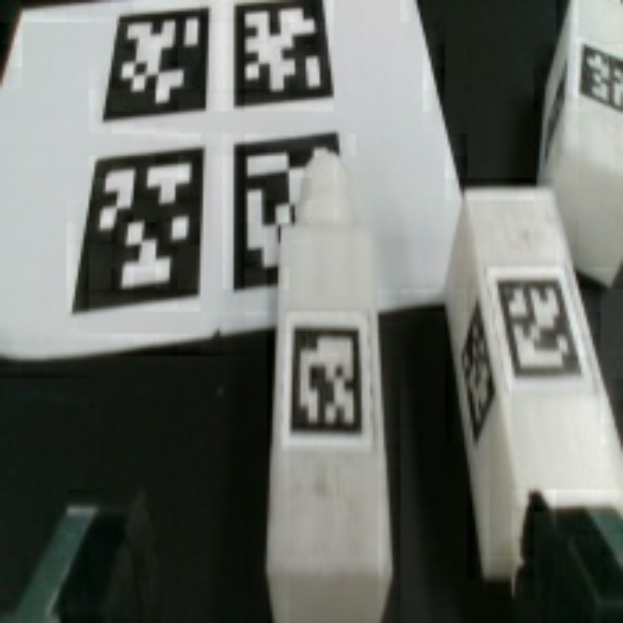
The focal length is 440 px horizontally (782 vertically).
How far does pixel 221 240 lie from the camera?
18.1 cm

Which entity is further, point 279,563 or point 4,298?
point 4,298

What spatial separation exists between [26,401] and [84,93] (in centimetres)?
9.7

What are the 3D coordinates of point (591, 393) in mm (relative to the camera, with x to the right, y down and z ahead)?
(75, 13, 121)

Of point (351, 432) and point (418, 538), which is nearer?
point (351, 432)

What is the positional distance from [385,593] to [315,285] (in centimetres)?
5.4

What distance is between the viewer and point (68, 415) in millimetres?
153

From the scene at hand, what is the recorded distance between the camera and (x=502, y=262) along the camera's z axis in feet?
0.454

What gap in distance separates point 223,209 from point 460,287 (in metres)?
0.097

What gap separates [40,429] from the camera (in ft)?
0.497

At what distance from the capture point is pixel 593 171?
6.22 inches

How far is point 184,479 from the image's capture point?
0.475 feet

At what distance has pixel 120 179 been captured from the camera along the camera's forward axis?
7.59 inches

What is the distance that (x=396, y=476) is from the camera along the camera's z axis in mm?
145

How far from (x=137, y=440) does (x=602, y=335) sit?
16.8cm

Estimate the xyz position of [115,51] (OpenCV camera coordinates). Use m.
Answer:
(-0.102, -0.073, 0.225)

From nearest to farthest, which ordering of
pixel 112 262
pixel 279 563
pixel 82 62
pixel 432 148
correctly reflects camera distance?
pixel 279 563, pixel 112 262, pixel 432 148, pixel 82 62

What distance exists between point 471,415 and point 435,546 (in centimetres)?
2.6

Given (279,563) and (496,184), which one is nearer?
(279,563)

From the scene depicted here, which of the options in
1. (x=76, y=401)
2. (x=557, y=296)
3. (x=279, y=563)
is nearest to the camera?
(x=279, y=563)

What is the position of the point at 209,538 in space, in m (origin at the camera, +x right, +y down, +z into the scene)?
(-0.033, 0.041, 0.138)

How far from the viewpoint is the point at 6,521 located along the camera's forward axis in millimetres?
140

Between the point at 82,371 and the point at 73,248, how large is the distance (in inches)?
1.41
